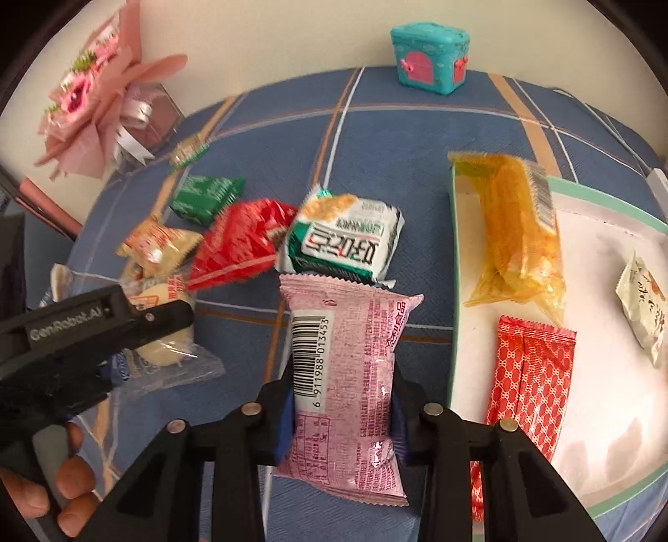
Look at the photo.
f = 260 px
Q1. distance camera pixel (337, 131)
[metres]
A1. 0.217 m

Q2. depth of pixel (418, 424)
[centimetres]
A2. 7.3 cm

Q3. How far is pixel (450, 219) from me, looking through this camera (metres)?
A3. 0.160 m

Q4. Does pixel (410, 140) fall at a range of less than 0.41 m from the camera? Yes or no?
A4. yes

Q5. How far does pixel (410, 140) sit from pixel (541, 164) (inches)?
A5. 5.0 in

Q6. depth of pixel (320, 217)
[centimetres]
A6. 15.2 cm

